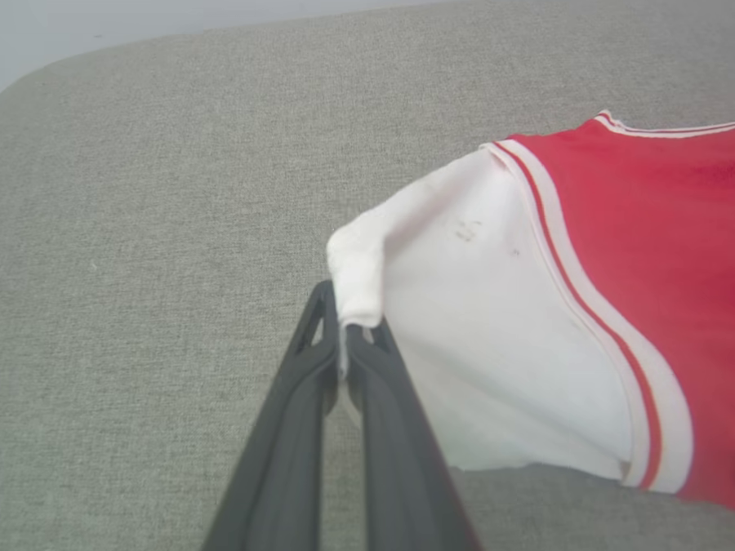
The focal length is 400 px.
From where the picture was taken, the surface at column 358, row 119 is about 24.7 cm away.
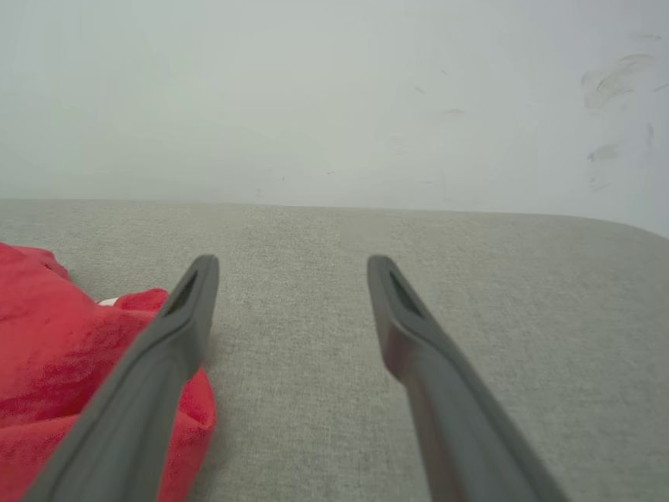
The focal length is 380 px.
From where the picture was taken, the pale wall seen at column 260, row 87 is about 49.0 cm away.
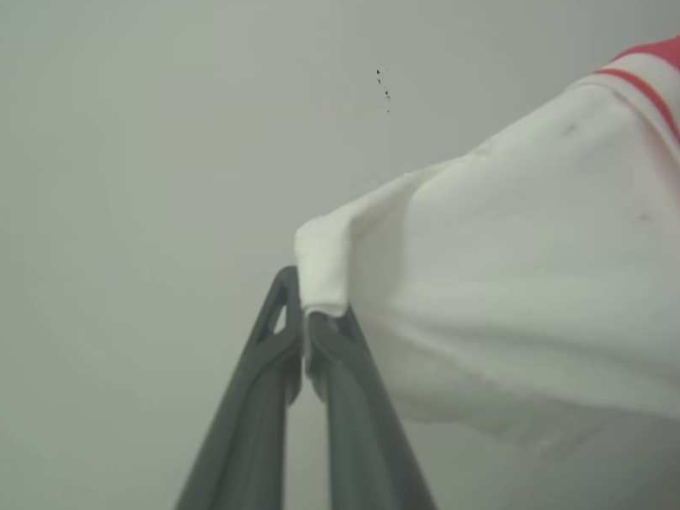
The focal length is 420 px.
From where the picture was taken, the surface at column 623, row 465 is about 52.8 cm away.
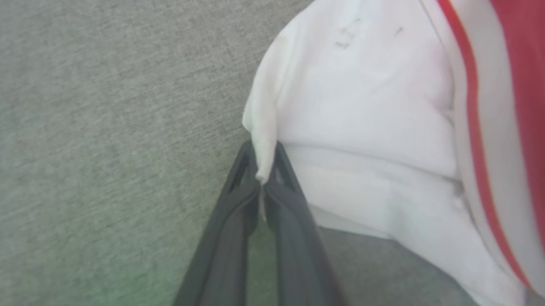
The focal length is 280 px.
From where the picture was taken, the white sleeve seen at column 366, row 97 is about 9.9 cm away.
